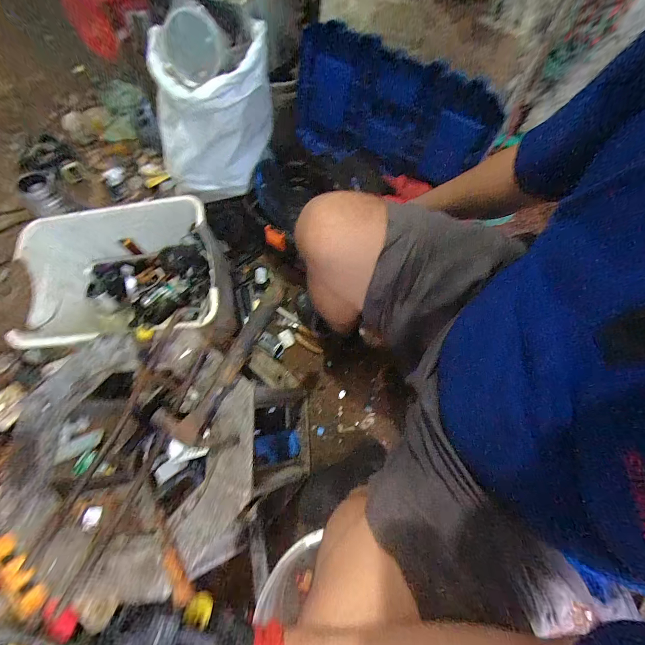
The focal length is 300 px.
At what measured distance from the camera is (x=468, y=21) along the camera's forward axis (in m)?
0.565

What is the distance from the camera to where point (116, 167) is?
3.397ft

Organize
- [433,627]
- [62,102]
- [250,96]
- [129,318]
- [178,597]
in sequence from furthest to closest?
[62,102], [129,318], [250,96], [178,597], [433,627]

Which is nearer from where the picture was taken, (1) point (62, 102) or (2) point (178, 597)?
(2) point (178, 597)

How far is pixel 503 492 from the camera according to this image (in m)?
0.351

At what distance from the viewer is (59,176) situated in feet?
3.170

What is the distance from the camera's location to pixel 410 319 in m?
0.422

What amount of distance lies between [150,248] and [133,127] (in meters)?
0.598

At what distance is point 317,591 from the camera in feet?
1.060

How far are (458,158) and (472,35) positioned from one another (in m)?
0.209

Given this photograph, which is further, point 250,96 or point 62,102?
point 62,102

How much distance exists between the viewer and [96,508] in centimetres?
73.0

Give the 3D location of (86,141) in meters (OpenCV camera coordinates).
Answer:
(-0.828, -0.636, 1.036)

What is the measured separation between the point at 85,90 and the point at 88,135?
16.0 cm

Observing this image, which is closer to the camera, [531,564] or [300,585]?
[531,564]

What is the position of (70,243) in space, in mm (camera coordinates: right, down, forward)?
(-626, -196, 734)

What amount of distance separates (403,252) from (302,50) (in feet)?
1.958

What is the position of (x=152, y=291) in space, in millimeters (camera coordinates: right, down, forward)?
(-466, -85, 811)

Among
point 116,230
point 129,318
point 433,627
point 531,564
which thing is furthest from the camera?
point 129,318

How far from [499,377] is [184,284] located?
0.765m

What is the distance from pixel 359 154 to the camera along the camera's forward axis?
785 mm

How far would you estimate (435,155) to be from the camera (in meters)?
0.681

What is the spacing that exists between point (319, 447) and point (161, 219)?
0.699 meters
